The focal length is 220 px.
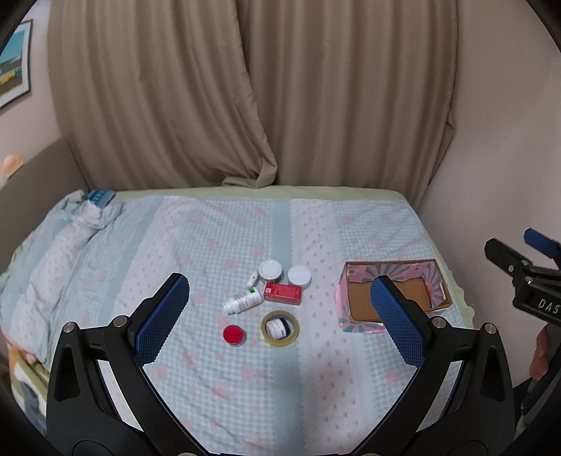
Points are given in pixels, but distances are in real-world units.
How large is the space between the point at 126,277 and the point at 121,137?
69.6 centimetres

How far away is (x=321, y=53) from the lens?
651 mm

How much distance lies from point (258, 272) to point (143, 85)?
877 millimetres

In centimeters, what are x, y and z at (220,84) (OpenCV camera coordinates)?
(-23.1, -50.6, 69.1)

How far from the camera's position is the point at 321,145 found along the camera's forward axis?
3.013 ft

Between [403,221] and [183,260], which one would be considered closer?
[183,260]

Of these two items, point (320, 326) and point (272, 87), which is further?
point (272, 87)

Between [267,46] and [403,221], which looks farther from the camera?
[403,221]

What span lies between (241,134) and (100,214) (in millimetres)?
743

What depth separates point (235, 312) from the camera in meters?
0.526

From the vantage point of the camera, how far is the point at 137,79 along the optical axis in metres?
0.617

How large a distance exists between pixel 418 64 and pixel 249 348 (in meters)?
1.181

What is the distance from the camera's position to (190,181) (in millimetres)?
1030

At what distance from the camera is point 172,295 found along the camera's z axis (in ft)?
0.293

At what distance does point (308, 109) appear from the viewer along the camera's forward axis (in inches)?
31.62

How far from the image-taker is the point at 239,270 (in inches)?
25.36

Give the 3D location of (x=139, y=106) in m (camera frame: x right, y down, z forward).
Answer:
(-0.625, -0.487, 0.712)
